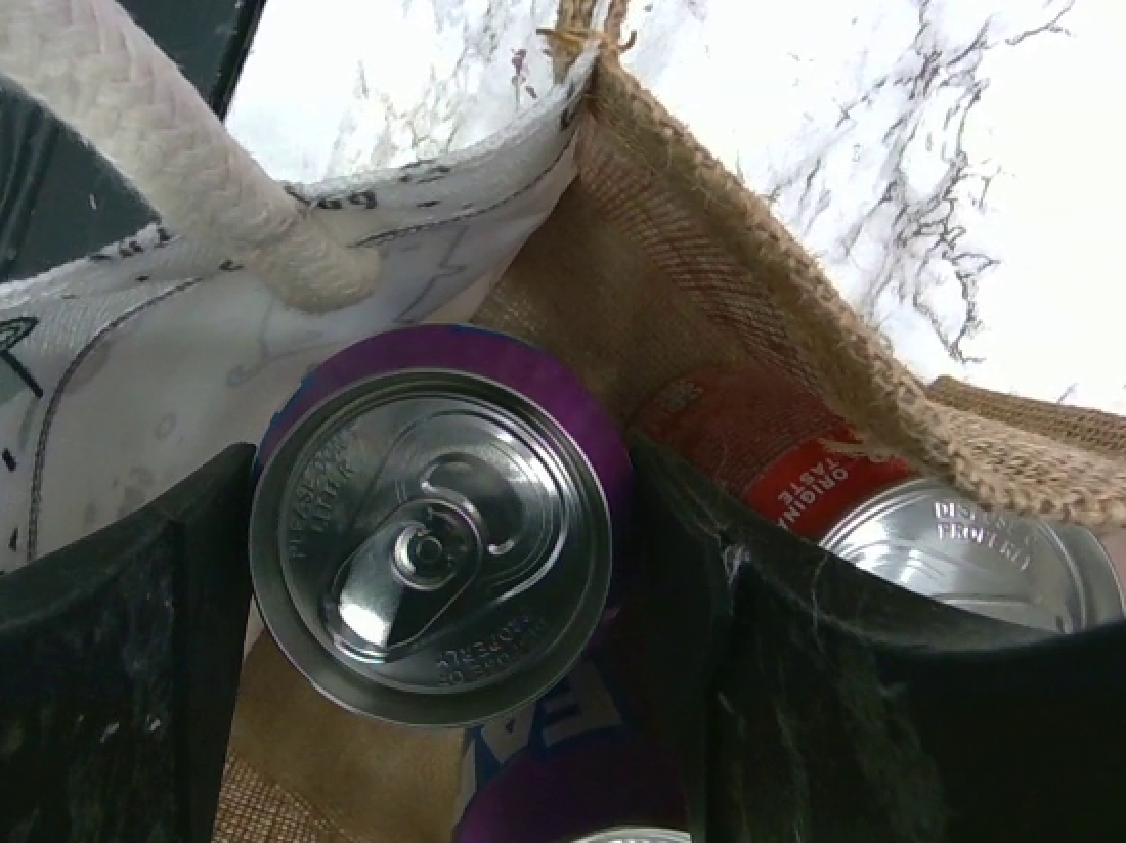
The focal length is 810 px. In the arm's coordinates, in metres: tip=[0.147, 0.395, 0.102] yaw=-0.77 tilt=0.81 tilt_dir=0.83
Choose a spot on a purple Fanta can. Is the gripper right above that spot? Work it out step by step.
Purple Fanta can: at (559, 774)
Going straight down, the gripper lands at: (448, 458)
Error right in the image ≈ 0.020 m
Error up in the image ≈ -0.052 m
Image right, in the arm's axes = (cos(yaw), sin(yaw)) = (cos(-0.77), sin(-0.77)) = (0.718, -0.696)
Image up, in the arm's axes = (-sin(yaw), cos(yaw)) = (0.696, 0.718)
Move = error right · image right + error up · image up = 0.020 · (0.718, -0.696) + (-0.052) · (0.696, 0.718) = (-0.022, -0.051) m
Target = tip + move = (0.147, 0.395) + (-0.022, -0.051) = (0.125, 0.344) m
Length of the move = √((-0.022)² + (-0.051)²) = 0.056 m
Lined up (within 0.02 m)? 0.056 ≥ 0.02, so no
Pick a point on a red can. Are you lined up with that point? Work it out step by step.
Red can: at (770, 442)
Going straight down, the gripper lands at: (448, 458)
Error right in the image ≈ 0.056 m
Error up in the image ≈ 0.004 m
Image right, in the arm's axes = (cos(yaw), sin(yaw)) = (cos(-0.77), sin(-0.77)) = (0.718, -0.696)
Image up, in the arm's axes = (-sin(yaw), cos(yaw)) = (0.696, 0.718)
Move = error right · image right + error up · image up = 0.056 · (0.718, -0.696) + 0.004 · (0.696, 0.718) = (0.043, -0.036) m
Target = tip + move = (0.147, 0.395) + (0.043, -0.036) = (0.190, 0.359) m
Length of the move = √(0.043² + (-0.036)²) = 0.056 m
Lined up (within 0.02 m)? 0.056 ≥ 0.02, so no
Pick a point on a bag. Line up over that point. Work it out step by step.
Bag: at (637, 309)
Going straight down, the gripper lands at: (448, 458)
Error right in the image ≈ 0.049 m
Error up in the image ≈ 0.027 m
Image right, in the arm's axes = (cos(yaw), sin(yaw)) = (cos(-0.77), sin(-0.77)) = (0.718, -0.696)
Image up, in the arm's axes = (-sin(yaw), cos(yaw)) = (0.696, 0.718)
Move = error right · image right + error up · image up = 0.049 · (0.718, -0.696) + 0.027 · (0.696, 0.718) = (0.054, -0.015) m
Target = tip + move = (0.147, 0.395) + (0.054, -0.015) = (0.201, 0.380) m
Length of the move = √(0.054² + (-0.015)²) = 0.056 m
Lined up before the move (within 0.02 m)? 0.056 ≥ 0.02, so no
